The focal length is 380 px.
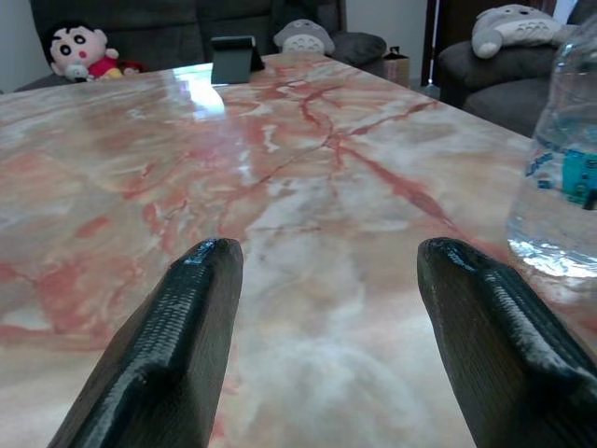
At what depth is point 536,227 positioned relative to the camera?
0.181 meters

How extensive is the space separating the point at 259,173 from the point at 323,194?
66 millimetres

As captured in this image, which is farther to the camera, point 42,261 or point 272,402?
point 42,261

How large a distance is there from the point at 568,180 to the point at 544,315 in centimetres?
12.7

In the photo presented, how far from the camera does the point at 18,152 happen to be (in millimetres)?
411

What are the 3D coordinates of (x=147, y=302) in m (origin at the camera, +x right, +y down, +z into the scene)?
(-0.028, 0.014, 0.068)

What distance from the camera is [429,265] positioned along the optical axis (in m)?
0.095

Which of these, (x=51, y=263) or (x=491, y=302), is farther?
(x=51, y=263)

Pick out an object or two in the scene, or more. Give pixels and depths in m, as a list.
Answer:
- bottle (561, 187): 0.163 m

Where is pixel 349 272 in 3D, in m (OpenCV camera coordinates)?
(0.026, 0.025, 0.200)

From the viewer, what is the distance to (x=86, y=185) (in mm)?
321

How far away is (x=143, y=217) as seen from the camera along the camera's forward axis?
26.5cm

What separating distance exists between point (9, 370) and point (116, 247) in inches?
3.47

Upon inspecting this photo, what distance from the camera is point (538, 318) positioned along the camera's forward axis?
0.061 meters

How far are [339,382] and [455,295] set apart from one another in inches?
3.30

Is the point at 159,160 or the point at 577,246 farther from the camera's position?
the point at 159,160

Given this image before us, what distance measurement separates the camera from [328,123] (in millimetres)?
401

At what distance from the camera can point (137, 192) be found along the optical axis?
300mm
